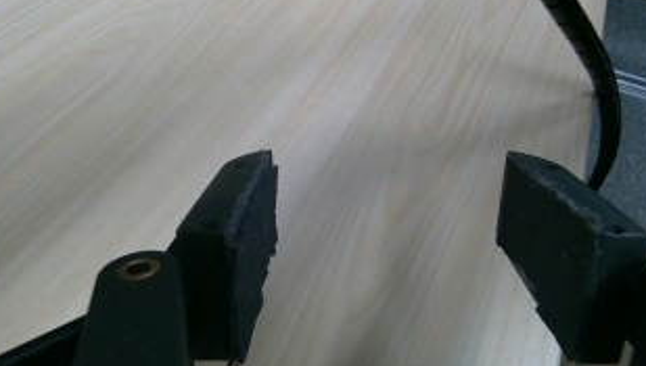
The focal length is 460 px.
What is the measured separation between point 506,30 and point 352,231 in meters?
0.165

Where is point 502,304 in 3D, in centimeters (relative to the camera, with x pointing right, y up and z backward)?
(6.4, -4.3, -16.0)

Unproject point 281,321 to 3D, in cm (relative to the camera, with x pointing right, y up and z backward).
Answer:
(-1.4, -4.7, -15.8)

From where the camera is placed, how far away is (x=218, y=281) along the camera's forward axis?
7.4 cm

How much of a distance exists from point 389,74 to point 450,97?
0.110 ft

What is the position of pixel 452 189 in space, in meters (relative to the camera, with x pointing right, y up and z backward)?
(0.055, -0.003, -0.189)

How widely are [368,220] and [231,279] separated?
111mm

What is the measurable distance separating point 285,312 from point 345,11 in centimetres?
18.2

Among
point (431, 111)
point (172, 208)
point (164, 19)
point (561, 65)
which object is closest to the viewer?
point (172, 208)

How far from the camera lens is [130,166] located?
197 mm

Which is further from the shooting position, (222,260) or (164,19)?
(164,19)

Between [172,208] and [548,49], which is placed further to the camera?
[548,49]

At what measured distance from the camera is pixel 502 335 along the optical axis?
0.504ft

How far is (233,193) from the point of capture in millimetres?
83

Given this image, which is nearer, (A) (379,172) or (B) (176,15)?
(A) (379,172)

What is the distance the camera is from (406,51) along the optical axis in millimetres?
243

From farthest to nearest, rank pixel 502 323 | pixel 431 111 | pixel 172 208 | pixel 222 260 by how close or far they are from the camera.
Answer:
pixel 431 111, pixel 172 208, pixel 502 323, pixel 222 260

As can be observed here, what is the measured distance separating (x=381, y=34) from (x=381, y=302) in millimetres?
156

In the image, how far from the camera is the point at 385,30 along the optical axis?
254 mm

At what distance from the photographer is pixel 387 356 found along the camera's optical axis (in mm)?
150

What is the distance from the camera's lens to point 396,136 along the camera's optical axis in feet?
0.677

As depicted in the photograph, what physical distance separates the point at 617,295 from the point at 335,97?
0.168 metres

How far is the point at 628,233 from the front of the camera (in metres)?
0.068
